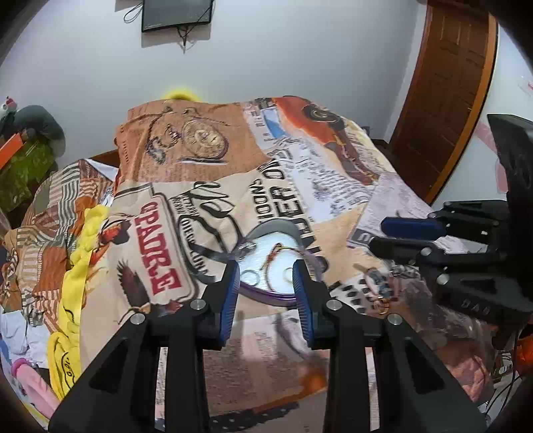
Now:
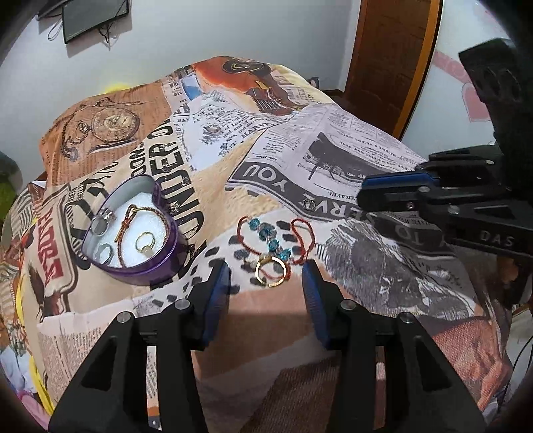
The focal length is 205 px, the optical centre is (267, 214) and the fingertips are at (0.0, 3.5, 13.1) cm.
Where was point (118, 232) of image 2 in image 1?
[263, 262]
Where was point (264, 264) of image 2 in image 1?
[377, 299]
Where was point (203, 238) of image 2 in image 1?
[334, 278]
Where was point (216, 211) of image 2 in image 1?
[342, 261]
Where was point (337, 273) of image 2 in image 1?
[409, 308]
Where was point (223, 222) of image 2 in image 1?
[351, 270]
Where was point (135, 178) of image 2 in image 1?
[277, 220]
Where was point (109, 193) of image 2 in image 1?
[242, 223]
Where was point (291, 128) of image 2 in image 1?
[379, 203]
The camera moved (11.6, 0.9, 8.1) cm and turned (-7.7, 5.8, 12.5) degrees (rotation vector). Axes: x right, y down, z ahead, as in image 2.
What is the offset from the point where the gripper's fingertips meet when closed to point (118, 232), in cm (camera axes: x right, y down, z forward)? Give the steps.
Same point in image 1: (263, 262)
Lens distortion: too large to triangulate
Depth by eye ≈ 15.0 cm
Right of the camera ≈ -13.6 cm
Down from the camera ≈ 1.6 cm
Offset = (right, down, depth) - fingertips = (-13.6, 1.6, 15.0) - (0.0, 3.5, 13.1) = (-13.6, -1.9, 1.9) cm
Between the fingers? no
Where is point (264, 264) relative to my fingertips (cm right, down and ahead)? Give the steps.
Same point in image 1: (377, 299)
Lens distortion: too large to triangulate
Depth by eye ≈ 12.5 cm
Right of the camera = (x - centre x) · depth / focal length = (264 - 267) · 12.5 / 205 = -0.2 cm
Down from the camera = (y - centre y) · depth / focal length = (264 - 214) · 12.5 / 205 = 3.0 cm
Offset = (right, down, depth) - fingertips = (-0.2, 3.0, 12.5) - (0.0, 3.5, 13.1) = (-0.2, -0.5, -0.6) cm
Between the fingers? yes
